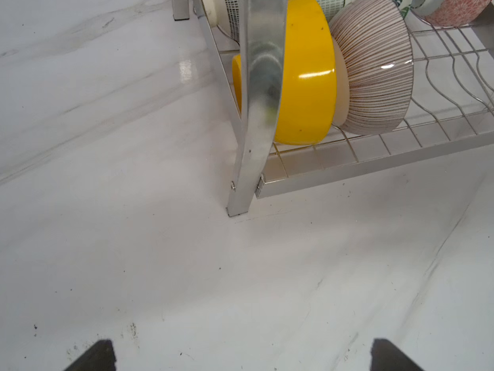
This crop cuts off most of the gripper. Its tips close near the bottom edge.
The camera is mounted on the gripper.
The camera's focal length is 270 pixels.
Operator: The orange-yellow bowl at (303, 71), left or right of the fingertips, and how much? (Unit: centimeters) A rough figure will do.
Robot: right: 4
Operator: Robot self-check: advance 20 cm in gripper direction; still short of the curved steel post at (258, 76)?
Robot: no
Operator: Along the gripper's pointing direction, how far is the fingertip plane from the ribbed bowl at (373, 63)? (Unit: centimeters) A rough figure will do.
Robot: 16
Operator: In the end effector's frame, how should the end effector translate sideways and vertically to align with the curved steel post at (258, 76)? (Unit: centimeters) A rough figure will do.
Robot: right: 1, up: 8
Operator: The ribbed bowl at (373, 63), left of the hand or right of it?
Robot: right
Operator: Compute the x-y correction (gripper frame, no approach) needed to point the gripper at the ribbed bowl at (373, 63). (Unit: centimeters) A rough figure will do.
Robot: right: 10, up: 9
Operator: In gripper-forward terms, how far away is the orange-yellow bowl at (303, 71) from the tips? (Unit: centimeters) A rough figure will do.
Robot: 14
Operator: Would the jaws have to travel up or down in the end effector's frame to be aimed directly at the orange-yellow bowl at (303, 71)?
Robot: up
